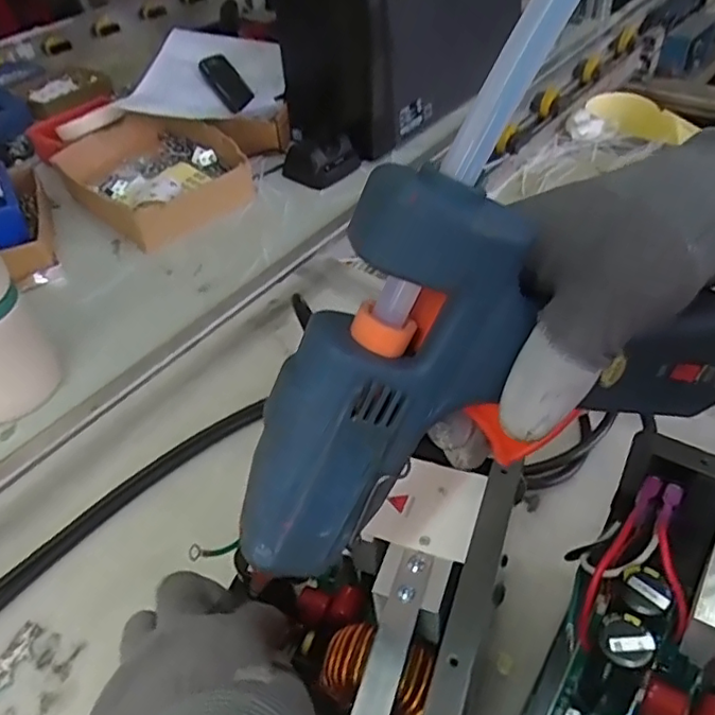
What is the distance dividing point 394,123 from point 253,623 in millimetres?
765

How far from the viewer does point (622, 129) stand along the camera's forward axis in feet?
3.615

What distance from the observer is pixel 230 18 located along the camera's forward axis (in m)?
1.054

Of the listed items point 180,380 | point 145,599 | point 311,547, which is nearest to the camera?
point 311,547

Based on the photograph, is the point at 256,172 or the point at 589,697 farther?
the point at 256,172

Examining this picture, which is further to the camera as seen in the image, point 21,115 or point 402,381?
point 21,115

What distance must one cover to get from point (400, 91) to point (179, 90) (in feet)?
1.316

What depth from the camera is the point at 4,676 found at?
1.361ft

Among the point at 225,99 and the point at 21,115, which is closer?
the point at 225,99

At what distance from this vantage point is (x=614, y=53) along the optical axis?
3.970 feet

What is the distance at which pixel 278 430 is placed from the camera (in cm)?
20.7

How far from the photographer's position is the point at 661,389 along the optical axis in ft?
0.730

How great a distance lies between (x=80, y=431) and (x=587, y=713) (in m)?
0.436

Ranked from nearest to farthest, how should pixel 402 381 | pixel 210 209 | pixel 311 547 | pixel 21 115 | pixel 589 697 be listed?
pixel 402 381 → pixel 311 547 → pixel 589 697 → pixel 210 209 → pixel 21 115

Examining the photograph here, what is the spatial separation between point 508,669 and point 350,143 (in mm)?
687

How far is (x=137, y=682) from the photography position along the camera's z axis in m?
0.235

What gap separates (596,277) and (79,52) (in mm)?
1850

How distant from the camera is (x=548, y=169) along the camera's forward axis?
104.7 cm

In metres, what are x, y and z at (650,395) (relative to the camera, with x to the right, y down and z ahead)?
(0.105, 0.013, 0.224)

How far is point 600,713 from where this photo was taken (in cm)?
30.1

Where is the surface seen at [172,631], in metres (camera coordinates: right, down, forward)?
(-0.075, 0.111, 0.252)

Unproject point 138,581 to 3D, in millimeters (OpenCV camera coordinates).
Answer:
(-159, 163, 454)

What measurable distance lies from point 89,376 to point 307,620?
387 mm
